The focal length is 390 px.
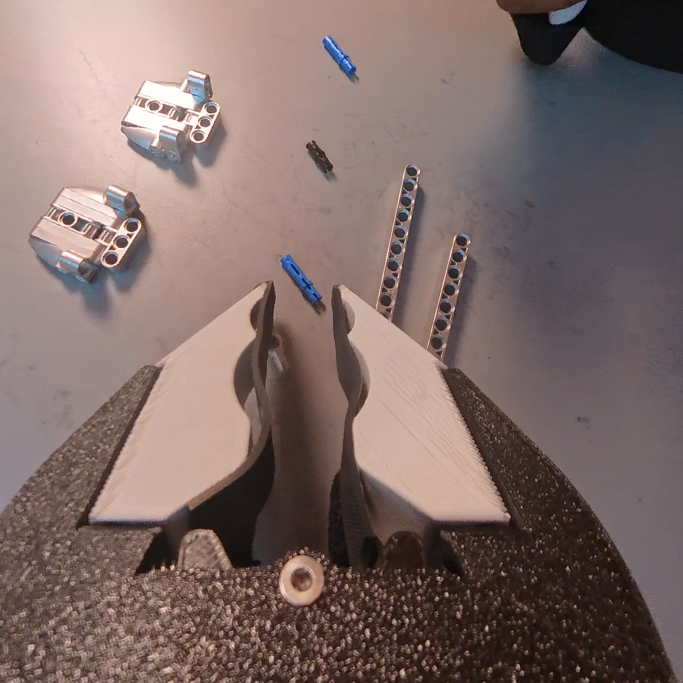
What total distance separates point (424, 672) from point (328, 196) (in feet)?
0.553

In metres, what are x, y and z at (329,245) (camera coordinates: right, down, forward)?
(-0.006, -0.042, 0.172)

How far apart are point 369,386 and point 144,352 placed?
0.335 ft

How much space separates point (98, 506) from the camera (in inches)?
2.45

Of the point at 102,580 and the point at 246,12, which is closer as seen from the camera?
the point at 102,580

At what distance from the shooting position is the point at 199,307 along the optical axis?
0.156m

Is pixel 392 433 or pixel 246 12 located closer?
pixel 392 433

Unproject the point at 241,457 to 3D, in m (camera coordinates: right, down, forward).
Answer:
(-0.019, 0.022, 0.072)

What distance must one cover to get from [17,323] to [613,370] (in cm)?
24.5

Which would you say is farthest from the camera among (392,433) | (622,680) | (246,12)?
(246,12)

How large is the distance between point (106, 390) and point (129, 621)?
117mm

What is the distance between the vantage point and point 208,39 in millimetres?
189

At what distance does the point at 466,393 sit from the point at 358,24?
0.214 meters

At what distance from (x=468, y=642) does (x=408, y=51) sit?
0.246m

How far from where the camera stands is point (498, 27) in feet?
0.721

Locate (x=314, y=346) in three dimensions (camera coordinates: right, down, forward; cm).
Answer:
(-1.2, 0.2, 16.0)

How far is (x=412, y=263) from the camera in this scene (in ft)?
0.576

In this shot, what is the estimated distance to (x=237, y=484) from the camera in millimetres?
68

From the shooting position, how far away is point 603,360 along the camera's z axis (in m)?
0.178

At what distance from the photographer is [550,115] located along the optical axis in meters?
0.208

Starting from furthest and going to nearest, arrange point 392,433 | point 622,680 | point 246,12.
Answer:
point 246,12, point 392,433, point 622,680

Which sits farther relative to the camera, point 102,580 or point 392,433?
point 392,433

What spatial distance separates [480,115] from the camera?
20.2 centimetres
